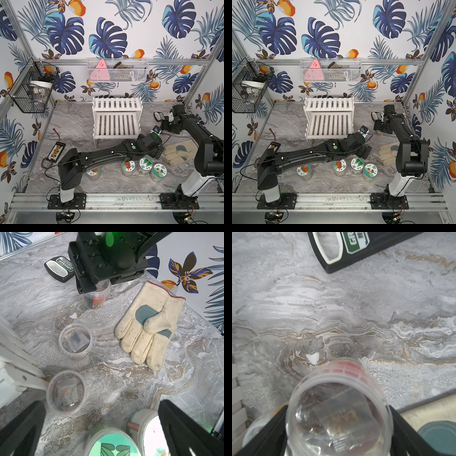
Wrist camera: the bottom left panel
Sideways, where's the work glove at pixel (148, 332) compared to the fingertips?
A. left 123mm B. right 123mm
B. right 123mm

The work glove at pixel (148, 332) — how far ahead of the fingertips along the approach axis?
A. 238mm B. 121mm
A. 238mm

